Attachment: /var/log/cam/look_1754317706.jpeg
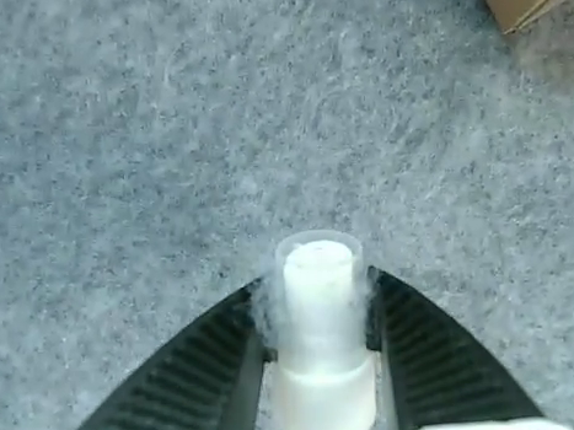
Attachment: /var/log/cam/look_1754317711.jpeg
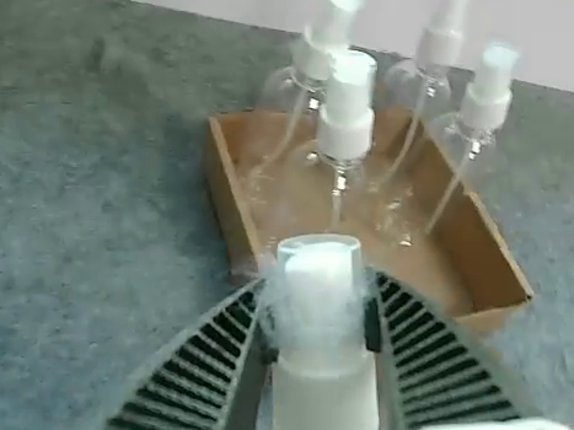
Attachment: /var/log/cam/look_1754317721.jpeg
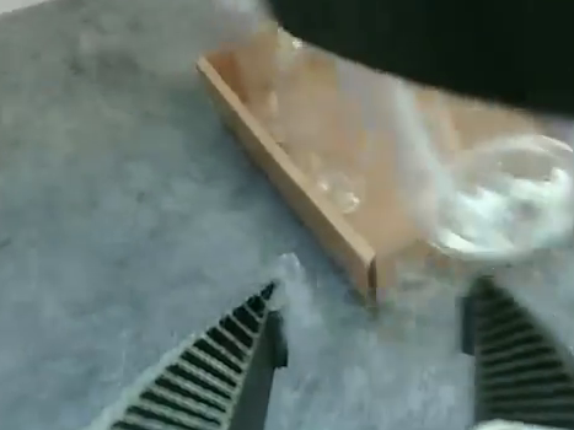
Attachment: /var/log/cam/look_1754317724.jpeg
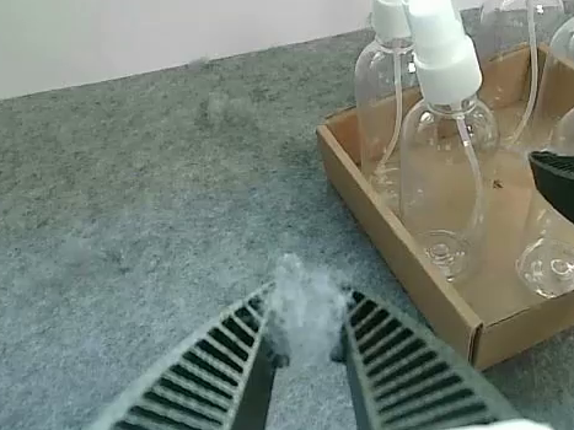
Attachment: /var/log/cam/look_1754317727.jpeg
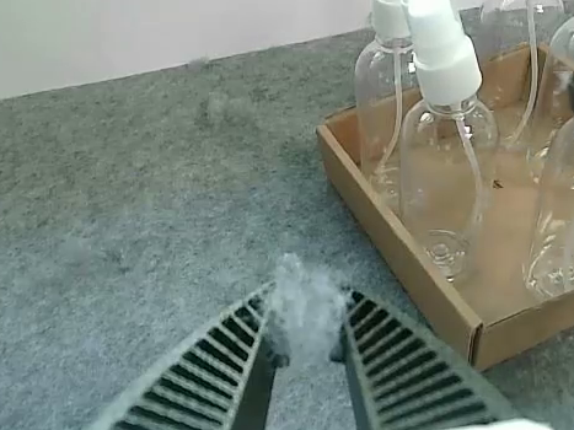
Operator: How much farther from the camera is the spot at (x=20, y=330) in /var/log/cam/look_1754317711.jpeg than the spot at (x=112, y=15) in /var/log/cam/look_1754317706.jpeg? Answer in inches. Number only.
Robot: 3.7
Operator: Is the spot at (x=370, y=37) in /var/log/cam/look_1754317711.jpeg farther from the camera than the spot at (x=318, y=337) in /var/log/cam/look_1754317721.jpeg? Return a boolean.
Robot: true
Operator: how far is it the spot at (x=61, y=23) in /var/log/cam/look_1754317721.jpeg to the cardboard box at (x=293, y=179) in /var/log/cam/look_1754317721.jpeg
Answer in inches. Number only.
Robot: 9.8
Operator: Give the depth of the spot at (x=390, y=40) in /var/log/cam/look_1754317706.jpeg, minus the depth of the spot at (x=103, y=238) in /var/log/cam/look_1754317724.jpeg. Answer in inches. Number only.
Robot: -6.4
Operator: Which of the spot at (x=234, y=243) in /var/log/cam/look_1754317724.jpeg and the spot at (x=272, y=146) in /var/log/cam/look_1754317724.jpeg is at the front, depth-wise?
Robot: spot at (x=234, y=243) in /var/log/cam/look_1754317724.jpeg
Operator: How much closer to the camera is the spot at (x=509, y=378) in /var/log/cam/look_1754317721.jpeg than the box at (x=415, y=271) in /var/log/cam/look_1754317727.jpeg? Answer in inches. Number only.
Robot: 6.2
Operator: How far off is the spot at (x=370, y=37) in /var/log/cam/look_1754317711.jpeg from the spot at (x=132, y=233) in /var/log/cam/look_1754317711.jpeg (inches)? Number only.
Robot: 10.8
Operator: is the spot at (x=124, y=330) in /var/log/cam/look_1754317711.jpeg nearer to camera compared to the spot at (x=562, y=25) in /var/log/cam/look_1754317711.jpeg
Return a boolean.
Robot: true
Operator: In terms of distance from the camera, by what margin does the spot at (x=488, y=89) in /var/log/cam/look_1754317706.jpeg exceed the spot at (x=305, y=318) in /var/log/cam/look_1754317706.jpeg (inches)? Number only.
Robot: 2.2
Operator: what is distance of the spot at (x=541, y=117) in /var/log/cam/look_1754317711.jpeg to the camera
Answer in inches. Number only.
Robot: 20.8
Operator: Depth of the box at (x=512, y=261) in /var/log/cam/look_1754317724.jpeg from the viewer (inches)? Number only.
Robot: 10.9
